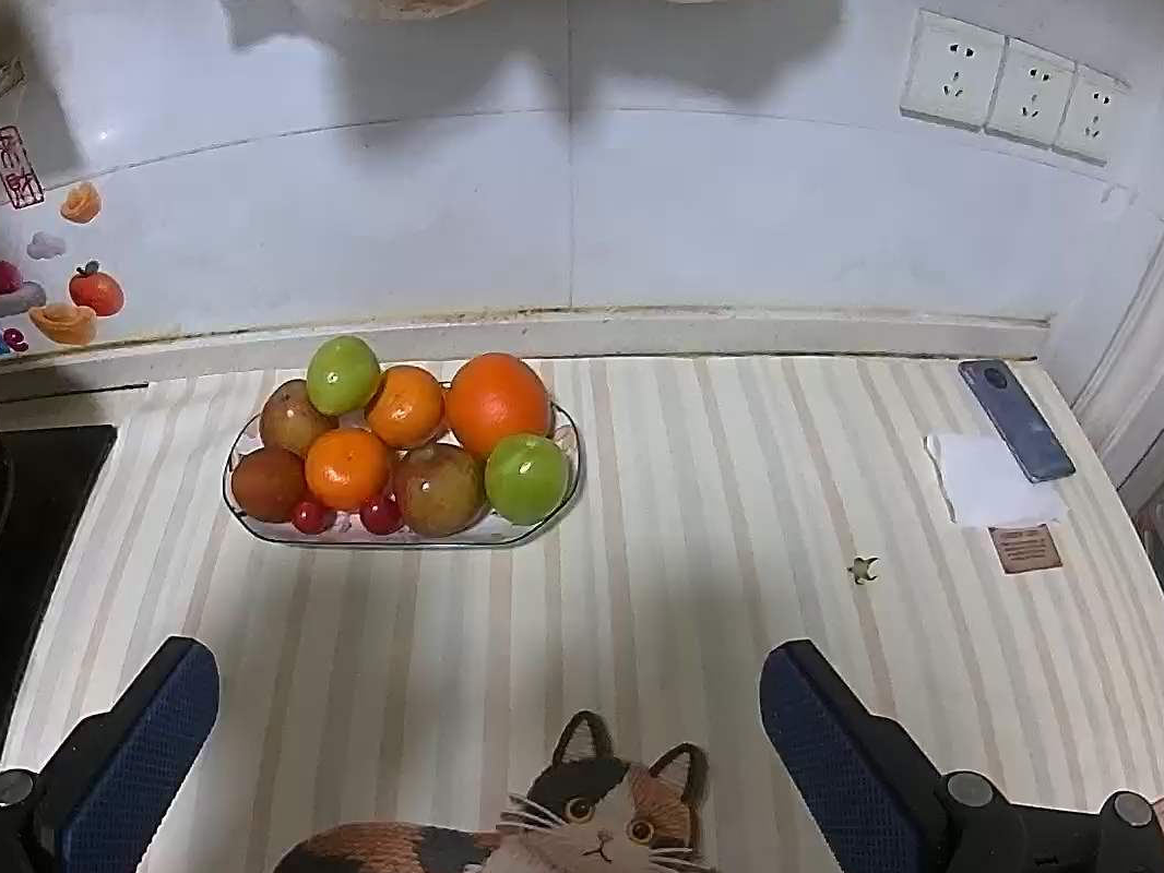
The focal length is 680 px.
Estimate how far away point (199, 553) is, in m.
0.493
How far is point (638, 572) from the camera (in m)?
0.460
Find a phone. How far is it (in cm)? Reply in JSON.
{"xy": [992, 379], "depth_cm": 54.8}
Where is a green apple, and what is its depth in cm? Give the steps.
Location: (524, 473)
Opposite edges: (527, 434), (527, 523)
Size in the image = 523 − 434 = 89 px
Real size ≈ 5.9 cm
Distance from the camera = focal length × real size ÷ size in the image = 680 × 5.9 ÷ 89 = 45.1 cm
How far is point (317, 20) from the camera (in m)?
0.382
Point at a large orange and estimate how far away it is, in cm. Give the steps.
Location: (494, 398)
Opposite edges: (447, 421), (543, 383)
Size in the image = √((543 − 447)² + (421 − 383)²) = 103 px
Real size ≈ 7.5 cm
Distance from the camera = focal length × real size ÷ size in the image = 680 × 7.5 ÷ 103 = 49.5 cm
